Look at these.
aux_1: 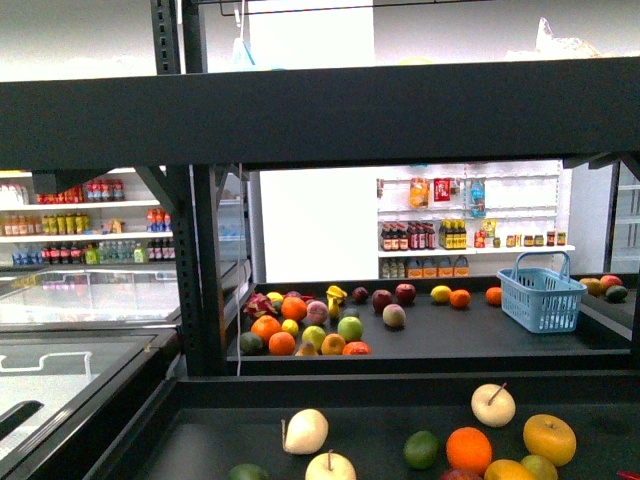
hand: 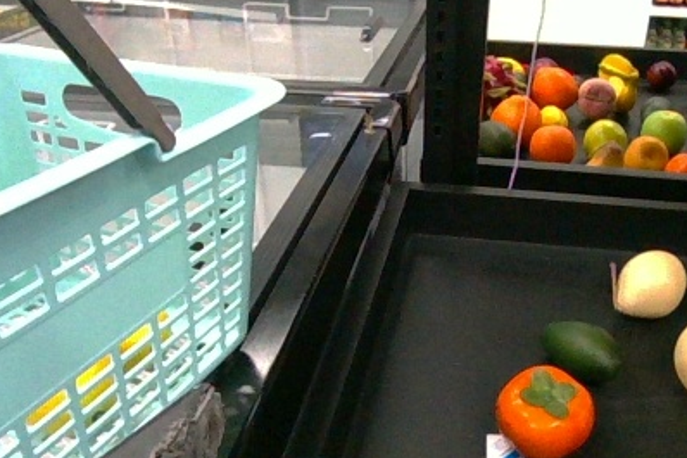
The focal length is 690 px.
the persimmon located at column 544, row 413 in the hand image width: 3 inches
